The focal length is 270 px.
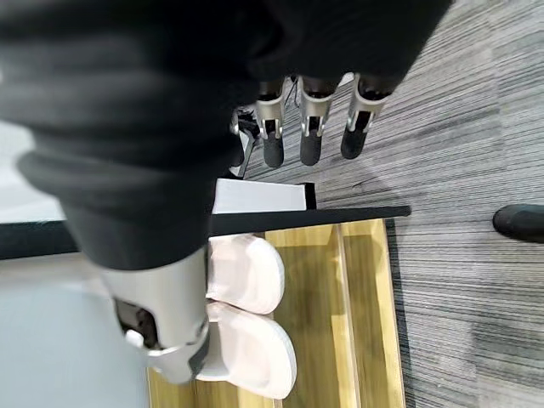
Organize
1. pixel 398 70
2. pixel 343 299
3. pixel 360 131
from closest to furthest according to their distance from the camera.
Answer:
pixel 398 70, pixel 360 131, pixel 343 299

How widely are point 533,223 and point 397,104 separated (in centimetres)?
37.4

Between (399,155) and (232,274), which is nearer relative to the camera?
(232,274)

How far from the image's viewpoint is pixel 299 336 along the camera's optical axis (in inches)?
20.64

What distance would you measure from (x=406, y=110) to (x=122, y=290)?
0.75m

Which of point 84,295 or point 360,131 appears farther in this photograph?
point 84,295

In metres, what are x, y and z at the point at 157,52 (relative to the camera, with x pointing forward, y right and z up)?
(0.039, -0.015, 0.025)

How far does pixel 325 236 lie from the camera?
491mm

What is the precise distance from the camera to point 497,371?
0.54 m

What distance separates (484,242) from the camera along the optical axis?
0.55 meters

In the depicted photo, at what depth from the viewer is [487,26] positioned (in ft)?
1.72

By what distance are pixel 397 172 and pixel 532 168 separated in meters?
0.24

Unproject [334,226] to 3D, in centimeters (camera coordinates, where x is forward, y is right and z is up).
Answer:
(48.1, 13.7, -1.4)

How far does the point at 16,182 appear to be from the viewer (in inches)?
15.12

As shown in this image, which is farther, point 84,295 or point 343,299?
point 343,299

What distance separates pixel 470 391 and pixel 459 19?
79.6 cm

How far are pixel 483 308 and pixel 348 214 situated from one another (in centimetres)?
37.7

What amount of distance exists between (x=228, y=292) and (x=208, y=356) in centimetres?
9.4

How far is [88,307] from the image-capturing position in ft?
1.36

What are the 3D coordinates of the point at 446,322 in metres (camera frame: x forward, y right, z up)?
(0.603, 0.424, -0.232)

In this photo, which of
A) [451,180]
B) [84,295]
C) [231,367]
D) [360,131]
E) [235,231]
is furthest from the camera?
[451,180]

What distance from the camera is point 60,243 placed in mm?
194

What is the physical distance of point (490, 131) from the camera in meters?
0.53
